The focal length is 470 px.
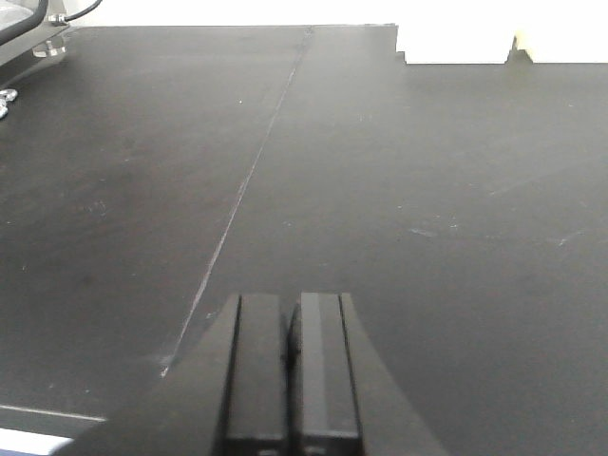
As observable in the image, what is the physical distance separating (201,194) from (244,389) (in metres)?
0.336

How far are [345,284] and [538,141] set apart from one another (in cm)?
26.3

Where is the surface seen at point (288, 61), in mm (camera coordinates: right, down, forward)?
(-7, -210, 678)

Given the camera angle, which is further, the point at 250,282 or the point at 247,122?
the point at 247,122

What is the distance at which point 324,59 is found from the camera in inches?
26.58

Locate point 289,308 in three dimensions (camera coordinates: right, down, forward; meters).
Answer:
(-0.002, 0.064, 0.296)

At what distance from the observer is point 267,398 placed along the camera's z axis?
0.080 m

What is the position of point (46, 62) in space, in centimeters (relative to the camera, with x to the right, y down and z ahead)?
(-38.4, -22.5, 73.6)

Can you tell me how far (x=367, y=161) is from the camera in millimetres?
433

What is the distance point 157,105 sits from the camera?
1.875 feet

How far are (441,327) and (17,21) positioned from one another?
27.16 inches

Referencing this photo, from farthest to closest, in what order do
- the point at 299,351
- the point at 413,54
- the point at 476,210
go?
the point at 413,54, the point at 476,210, the point at 299,351

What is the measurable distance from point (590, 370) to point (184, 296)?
9.31 inches

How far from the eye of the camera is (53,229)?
376mm

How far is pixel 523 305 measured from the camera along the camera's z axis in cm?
28.5

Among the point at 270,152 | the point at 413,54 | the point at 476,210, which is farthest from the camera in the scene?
the point at 413,54

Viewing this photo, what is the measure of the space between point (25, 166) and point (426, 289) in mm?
394

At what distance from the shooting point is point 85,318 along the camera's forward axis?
298mm

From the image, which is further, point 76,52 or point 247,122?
point 76,52

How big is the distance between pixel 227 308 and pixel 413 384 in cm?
17.4

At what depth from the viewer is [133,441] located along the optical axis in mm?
63

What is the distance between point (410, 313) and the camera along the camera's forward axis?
0.285 m

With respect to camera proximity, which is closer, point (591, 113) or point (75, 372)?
point (75, 372)
